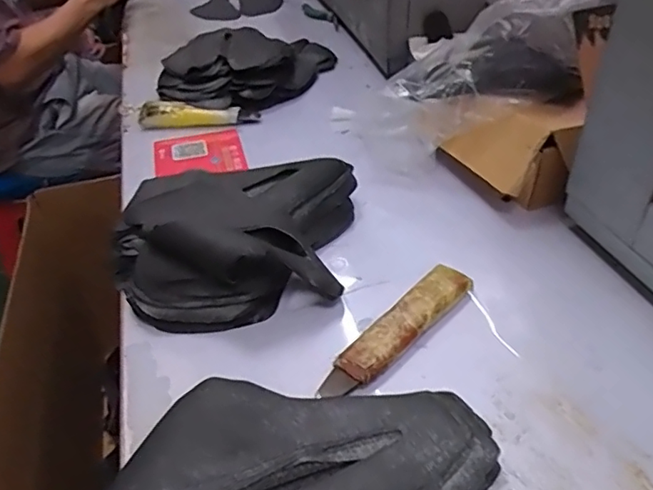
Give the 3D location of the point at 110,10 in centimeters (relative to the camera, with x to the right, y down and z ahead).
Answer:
(-47.3, -51.5, 119.6)

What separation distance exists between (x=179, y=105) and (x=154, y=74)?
0.445ft

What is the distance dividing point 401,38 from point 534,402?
2.000ft

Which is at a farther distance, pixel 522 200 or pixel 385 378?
pixel 522 200

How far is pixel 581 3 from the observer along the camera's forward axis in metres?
0.577

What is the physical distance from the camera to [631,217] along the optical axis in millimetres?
514

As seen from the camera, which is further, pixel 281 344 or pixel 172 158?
pixel 172 158

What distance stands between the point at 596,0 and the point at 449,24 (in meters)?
0.317

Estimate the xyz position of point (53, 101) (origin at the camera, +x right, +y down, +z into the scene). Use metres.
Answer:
(-0.615, -0.323, 1.217)

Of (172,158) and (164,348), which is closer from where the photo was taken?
(164,348)

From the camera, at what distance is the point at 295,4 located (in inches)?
48.58

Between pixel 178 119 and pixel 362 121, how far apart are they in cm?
27.1

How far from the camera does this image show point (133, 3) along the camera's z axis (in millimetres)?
1231

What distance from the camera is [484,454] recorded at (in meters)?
0.387

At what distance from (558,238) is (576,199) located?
0.047 metres

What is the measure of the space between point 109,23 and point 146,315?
981 mm

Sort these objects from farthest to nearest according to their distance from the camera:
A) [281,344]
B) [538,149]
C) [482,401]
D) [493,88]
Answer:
[493,88]
[538,149]
[281,344]
[482,401]

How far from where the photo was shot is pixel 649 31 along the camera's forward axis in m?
0.450

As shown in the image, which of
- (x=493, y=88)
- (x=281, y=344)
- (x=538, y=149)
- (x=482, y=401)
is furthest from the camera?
(x=493, y=88)

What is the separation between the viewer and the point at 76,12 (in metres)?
1.107

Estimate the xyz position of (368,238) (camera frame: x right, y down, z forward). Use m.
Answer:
(0.046, -0.008, 0.625)

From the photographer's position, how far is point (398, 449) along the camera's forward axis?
39.0 cm

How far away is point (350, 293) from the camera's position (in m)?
0.538
